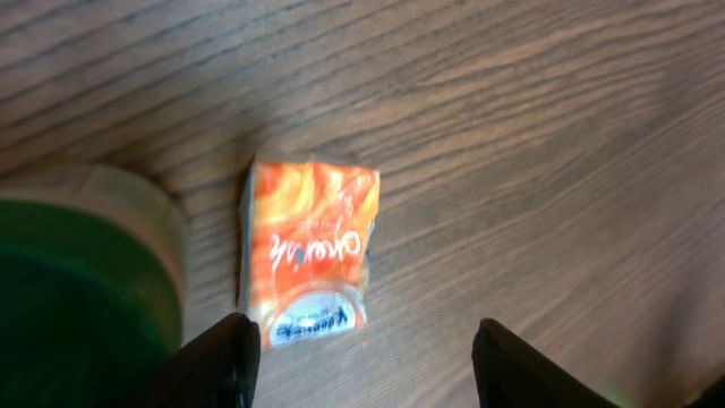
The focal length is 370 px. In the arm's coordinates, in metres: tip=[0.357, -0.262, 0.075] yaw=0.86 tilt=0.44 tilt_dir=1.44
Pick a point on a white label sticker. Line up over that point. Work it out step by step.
White label sticker: at (318, 316)
Where the gripper would land: (312, 263)
Offset right in the image ~ 0.001 m
Offset up in the image ~ -0.021 m
Image right, in the arm's axes = (cos(yaw), sin(yaw)) = (cos(0.86), sin(0.86)) = (0.652, 0.758)
Image up, in the arm's axes = (-sin(yaw), cos(yaw)) = (-0.758, 0.652)
Move = offset right * image right + offset up * image up = 0.001 * (0.652, 0.758) + (-0.021) * (-0.758, 0.652) = (0.017, -0.013) m
New position = tip + move = (0.357, -0.262) + (0.017, -0.013) = (0.374, -0.275) m
Length of the move = sqrt(0.017**2 + (-0.013)**2) = 0.021 m
Lined up before moving (within 0.02 m)? 0.021 >= 0.02, so no
